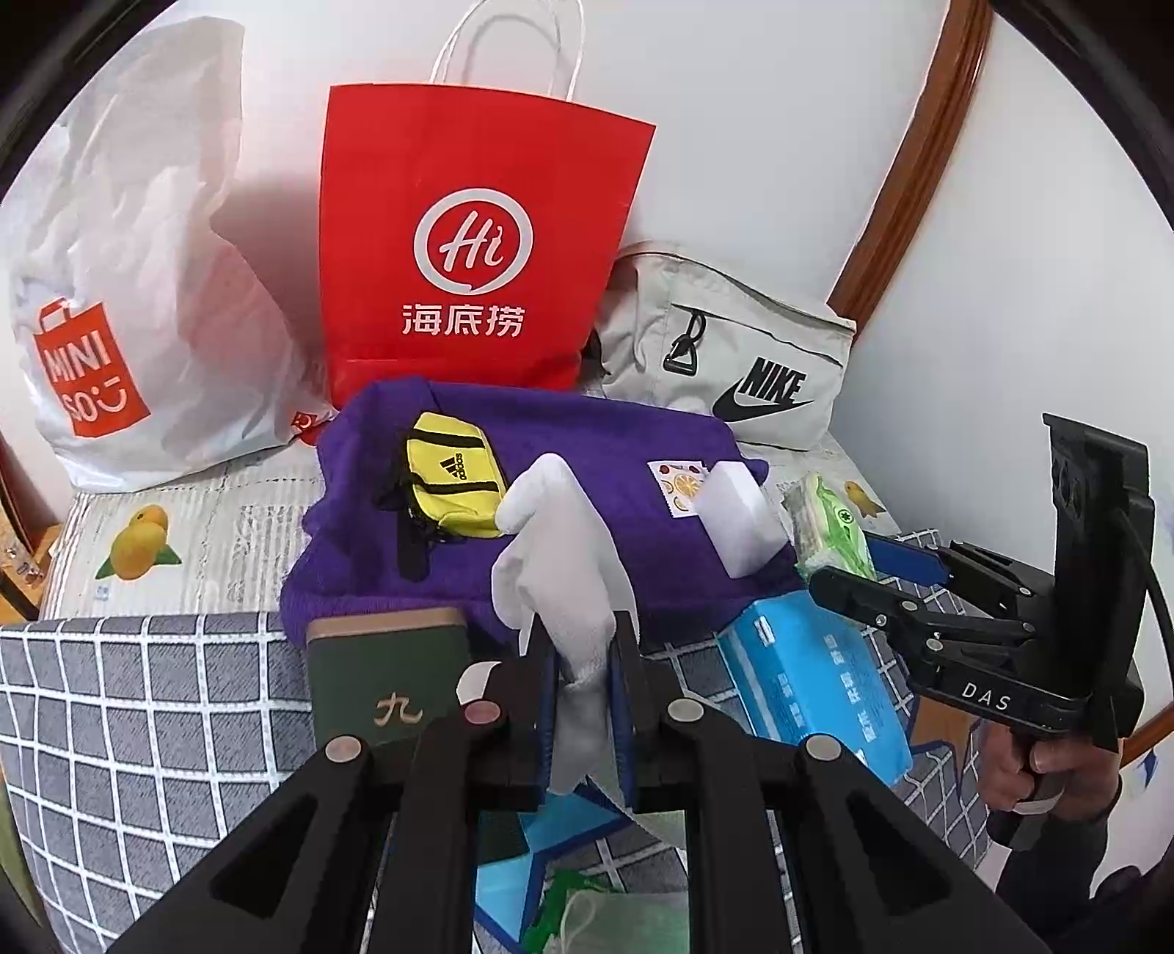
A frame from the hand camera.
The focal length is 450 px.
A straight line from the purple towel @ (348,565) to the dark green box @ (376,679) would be 3.0 in long.
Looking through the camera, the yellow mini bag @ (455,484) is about 11.6 in away.
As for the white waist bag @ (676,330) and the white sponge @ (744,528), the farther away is the white waist bag.
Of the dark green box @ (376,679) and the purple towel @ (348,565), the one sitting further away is the purple towel.
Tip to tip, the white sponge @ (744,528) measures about 3.4 in.
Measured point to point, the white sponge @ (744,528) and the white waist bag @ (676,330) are 7.9 in apart.
